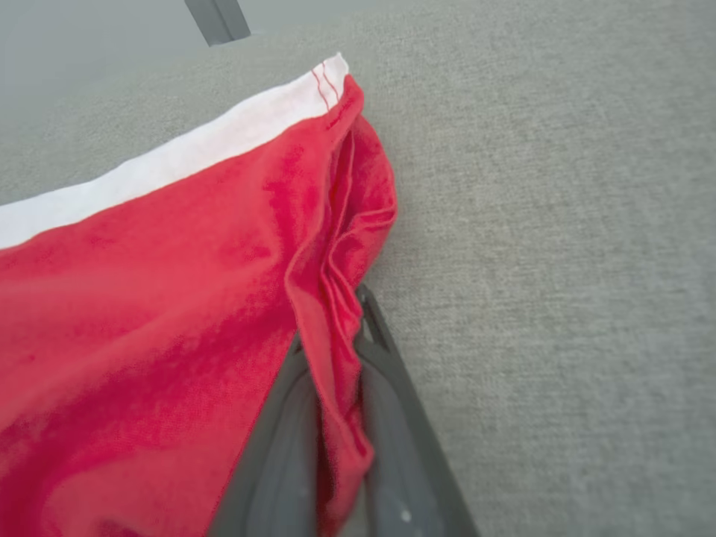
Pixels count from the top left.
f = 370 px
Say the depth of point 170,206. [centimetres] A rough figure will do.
~14 cm.
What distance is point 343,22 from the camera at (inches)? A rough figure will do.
~9 in.
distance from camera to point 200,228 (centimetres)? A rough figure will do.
~13 cm.
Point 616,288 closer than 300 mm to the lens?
Yep.
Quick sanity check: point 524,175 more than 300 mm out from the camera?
Nope.
